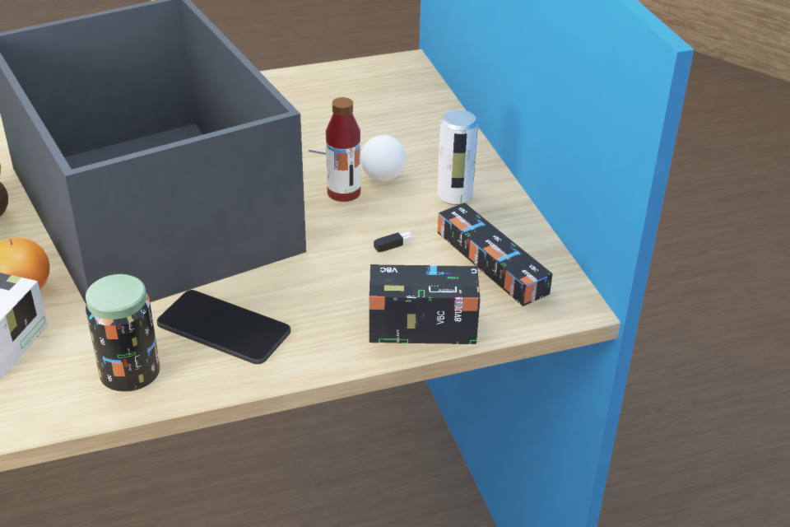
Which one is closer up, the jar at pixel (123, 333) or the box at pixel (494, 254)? the jar
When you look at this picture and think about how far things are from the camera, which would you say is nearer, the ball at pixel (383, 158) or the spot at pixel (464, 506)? the ball at pixel (383, 158)
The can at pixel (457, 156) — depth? 1.56m
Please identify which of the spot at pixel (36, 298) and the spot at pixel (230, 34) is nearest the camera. the spot at pixel (36, 298)
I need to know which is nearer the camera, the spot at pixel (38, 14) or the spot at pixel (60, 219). the spot at pixel (60, 219)
